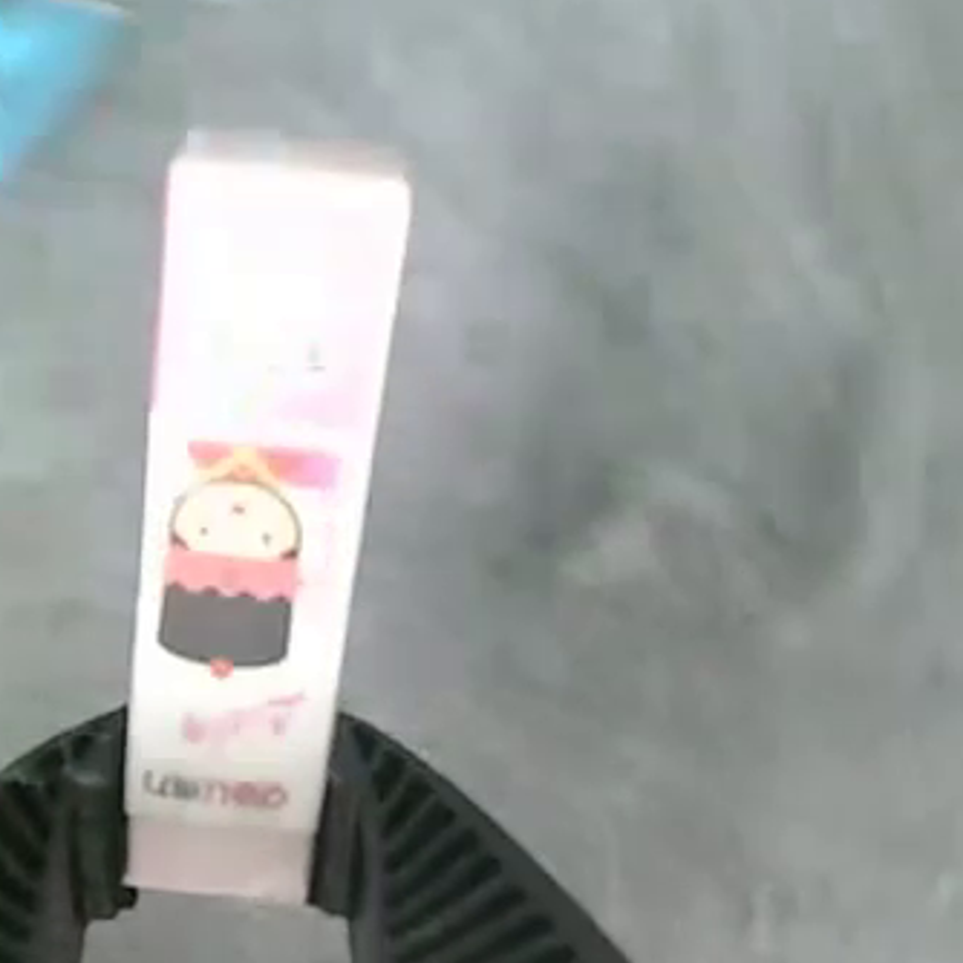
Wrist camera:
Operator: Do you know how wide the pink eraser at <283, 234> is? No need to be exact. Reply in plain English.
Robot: The pink eraser at <283, 234> measures 0.02 m across.
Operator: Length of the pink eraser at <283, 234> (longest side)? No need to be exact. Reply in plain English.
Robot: Based on the photo, the length of the pink eraser at <283, 234> is estimated at 0.07 m.
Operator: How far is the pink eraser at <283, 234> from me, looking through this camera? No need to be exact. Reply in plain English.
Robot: The pink eraser at <283, 234> lies at roughly 0.10 m from the camera.
